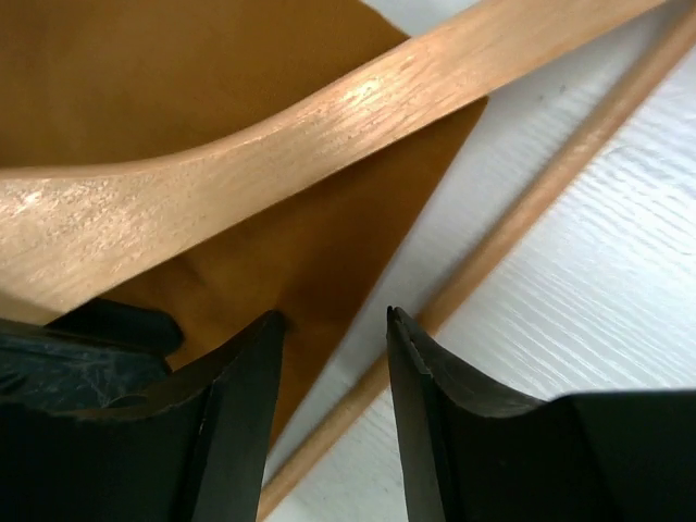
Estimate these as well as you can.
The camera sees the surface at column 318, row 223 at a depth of 155 millimetres.
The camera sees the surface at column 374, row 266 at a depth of 158 millimetres.
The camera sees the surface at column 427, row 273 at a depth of 153 millimetres.
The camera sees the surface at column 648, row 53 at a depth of 125 millimetres.
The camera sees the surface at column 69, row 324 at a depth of 143 millimetres.
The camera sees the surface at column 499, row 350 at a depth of 146 millimetres.
